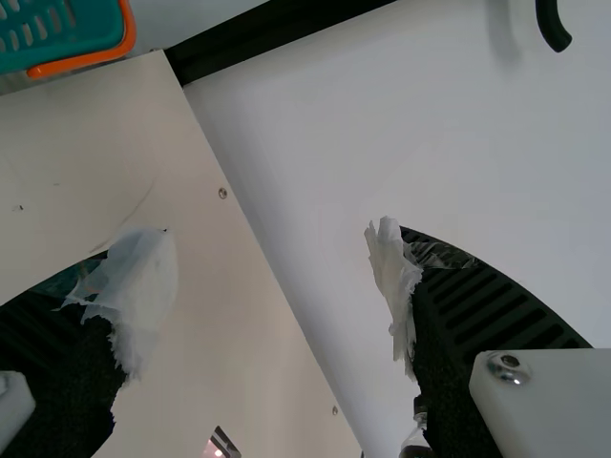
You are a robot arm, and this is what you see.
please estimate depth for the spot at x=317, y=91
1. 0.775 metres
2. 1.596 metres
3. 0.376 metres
3. 0.376 metres
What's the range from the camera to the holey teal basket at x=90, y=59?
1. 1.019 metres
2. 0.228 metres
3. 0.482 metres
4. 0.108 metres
2. 0.228 metres
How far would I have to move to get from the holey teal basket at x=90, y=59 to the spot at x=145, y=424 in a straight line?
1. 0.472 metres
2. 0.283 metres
2. 0.283 metres
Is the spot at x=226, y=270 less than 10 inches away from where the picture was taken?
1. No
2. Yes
1. No
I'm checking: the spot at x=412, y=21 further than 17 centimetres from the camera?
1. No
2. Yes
2. Yes
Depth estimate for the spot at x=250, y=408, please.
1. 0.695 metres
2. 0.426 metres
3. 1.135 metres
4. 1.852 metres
2. 0.426 metres
